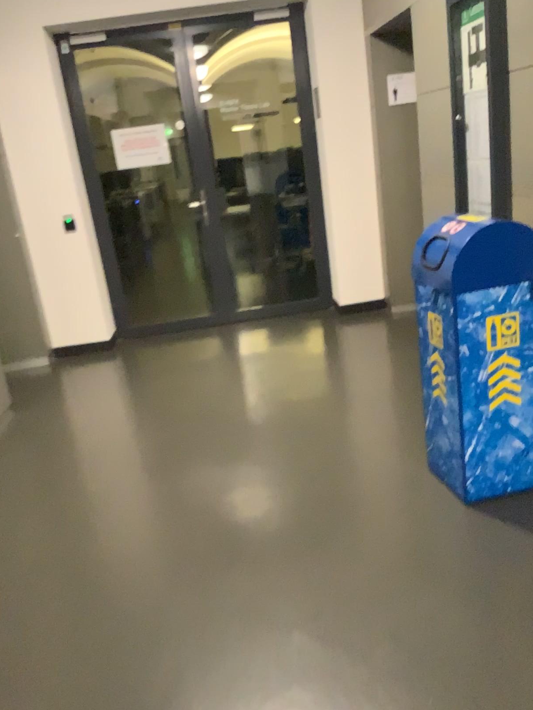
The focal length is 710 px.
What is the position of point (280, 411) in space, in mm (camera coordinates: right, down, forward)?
(79, 326, 4058)

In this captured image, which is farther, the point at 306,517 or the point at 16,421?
the point at 16,421

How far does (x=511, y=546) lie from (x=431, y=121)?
7.77ft

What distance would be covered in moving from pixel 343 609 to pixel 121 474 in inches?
62.4

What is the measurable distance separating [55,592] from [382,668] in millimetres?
1234

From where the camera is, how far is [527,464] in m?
2.68

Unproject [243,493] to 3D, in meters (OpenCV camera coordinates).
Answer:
(-0.10, 0.62, 3.12)

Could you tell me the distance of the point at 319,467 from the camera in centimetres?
329

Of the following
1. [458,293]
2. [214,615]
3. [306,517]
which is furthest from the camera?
[306,517]

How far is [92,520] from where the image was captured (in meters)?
3.06

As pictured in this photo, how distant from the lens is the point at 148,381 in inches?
195

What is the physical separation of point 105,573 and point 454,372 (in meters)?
1.51

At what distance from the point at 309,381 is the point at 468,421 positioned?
1.88 meters

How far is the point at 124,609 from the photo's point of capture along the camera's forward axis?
2403 mm

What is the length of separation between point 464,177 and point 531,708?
2.54 metres

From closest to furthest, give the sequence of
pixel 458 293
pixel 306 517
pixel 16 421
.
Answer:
1. pixel 458 293
2. pixel 306 517
3. pixel 16 421

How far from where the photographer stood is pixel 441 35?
3.57 metres

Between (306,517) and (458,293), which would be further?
(306,517)

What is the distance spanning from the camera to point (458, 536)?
2591 millimetres

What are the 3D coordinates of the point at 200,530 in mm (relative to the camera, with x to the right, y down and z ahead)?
(-266, 711, 2854)

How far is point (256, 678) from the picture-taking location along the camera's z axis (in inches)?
78.9

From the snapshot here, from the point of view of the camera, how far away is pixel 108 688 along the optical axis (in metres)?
2.04
